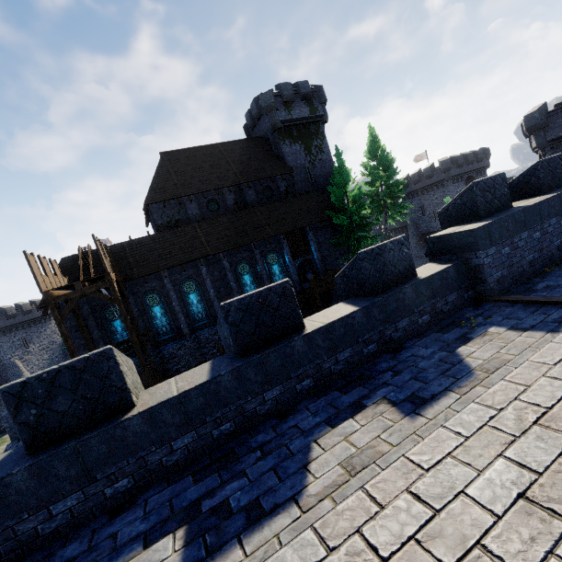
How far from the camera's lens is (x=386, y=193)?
28.9 m

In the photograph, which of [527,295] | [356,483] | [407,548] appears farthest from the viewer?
[527,295]

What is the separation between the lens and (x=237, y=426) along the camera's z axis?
4.63m

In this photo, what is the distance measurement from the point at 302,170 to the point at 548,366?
1296 inches

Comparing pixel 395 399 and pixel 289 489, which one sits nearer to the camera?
pixel 289 489

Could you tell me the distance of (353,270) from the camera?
634 cm

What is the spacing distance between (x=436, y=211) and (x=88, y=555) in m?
56.9

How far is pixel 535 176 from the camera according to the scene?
28.6 feet

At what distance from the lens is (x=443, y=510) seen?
1.55 metres

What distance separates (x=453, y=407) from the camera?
3.73 m

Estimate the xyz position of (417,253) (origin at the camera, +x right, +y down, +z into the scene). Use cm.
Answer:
(2553, -520, 5524)

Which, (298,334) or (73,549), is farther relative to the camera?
(298,334)

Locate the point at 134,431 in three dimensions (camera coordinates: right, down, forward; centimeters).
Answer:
(-203, 209, 406)

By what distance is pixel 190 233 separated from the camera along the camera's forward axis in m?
26.0

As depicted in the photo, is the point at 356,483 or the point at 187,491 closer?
the point at 356,483

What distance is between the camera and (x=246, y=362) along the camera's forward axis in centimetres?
470

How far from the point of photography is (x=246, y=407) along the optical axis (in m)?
4.69

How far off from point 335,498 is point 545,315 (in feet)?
16.4

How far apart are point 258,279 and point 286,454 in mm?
23487

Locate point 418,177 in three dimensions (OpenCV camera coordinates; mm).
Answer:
(23354, -17625, 49999)

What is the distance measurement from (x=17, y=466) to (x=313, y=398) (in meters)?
4.08

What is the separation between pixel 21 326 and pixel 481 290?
61654 mm

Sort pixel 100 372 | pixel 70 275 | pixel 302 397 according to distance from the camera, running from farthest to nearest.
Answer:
pixel 70 275, pixel 302 397, pixel 100 372
